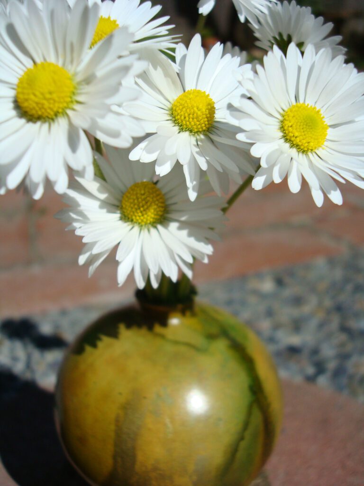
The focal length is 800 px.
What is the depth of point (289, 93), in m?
0.122
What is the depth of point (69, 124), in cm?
11.2
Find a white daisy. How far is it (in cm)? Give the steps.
Pixel: (140, 220)
Opposite edges: (66, 197), (216, 238)
Size in pixels = √((216 - 66)² + (238 - 197)²) = 156 px
True size ≈ 2.5 cm
Depth = focal length × true size / size in pixels = 800 × 2.5 / 156 = 12.8 cm
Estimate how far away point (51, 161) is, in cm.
11.0
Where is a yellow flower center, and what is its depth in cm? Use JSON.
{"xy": [45, 92], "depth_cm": 11.2}
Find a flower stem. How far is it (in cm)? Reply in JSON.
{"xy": [238, 193], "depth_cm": 13.4}
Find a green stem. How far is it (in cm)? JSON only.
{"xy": [95, 162], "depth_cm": 12.9}
